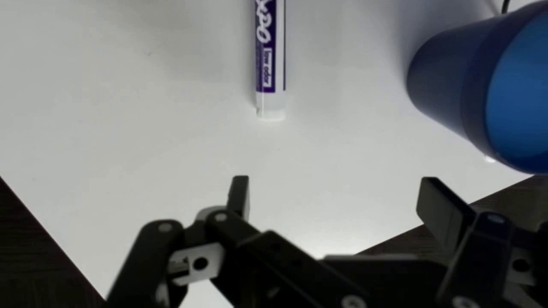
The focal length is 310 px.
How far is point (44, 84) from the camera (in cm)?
19.0
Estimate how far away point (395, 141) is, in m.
0.226
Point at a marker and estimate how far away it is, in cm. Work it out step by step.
Location: (271, 102)
Edges: (256, 60), (285, 60)
Size in the image = 285 − 256 = 29 px
Real size ≈ 1.8 cm
Distance = focal length × real size ÷ size in the image = 310 × 1.8 ÷ 29 = 19.2 cm
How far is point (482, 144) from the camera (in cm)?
14.0
